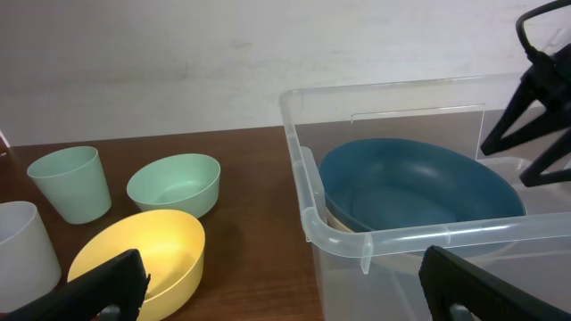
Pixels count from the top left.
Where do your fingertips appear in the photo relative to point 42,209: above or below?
In the photo, the fingertips are below point 42,209.
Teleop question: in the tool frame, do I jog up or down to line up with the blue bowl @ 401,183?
In the gripper frame, pointing straight at the blue bowl @ 401,183 requires the gripper to move down.
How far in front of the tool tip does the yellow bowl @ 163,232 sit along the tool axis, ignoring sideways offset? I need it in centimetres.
About 17.9 cm.
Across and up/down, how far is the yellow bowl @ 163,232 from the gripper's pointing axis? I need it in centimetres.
Move 13.5 cm to the left and 13.8 cm down.
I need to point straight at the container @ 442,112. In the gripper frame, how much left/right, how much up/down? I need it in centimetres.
To line the gripper up with the container @ 442,112 in its own frame, it should move 21.8 cm to the right and 4.4 cm down.
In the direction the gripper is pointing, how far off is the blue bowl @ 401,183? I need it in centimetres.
Estimated 25.7 cm.
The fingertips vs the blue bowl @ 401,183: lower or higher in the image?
The fingertips are lower in the image.
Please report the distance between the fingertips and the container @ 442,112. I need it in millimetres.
About 390 mm straight-line.
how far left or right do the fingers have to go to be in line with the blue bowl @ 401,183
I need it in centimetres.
15.1 cm to the right or so.
